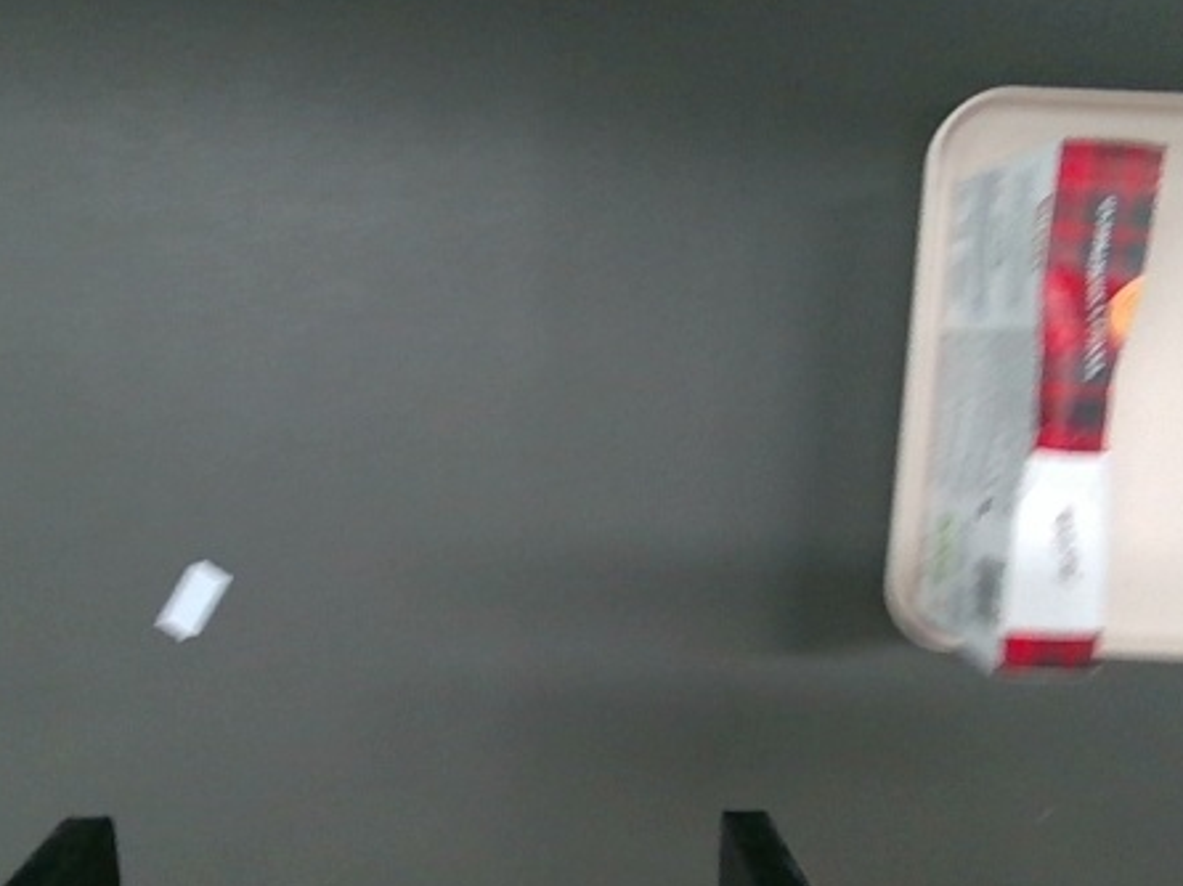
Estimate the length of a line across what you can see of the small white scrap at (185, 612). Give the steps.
Physical size ≈ 4.3 cm
Opposite edges: (170, 639), (214, 566)
Apparent size = √((214 - 170)² + (639 - 566)²) = 85 px
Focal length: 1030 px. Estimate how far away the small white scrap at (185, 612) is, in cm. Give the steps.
Distance from the camera = focal length · physical size / apparent size = 1030 · 4.3 / 85 = 52.1 cm
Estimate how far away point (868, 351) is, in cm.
49.0
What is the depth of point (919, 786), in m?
0.515
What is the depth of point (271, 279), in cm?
48.6
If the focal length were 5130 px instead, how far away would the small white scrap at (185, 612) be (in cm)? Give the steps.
Distance from the camera = focal length · physical size / apparent size = 5130 · 4.3 / 85 = 259.5 cm
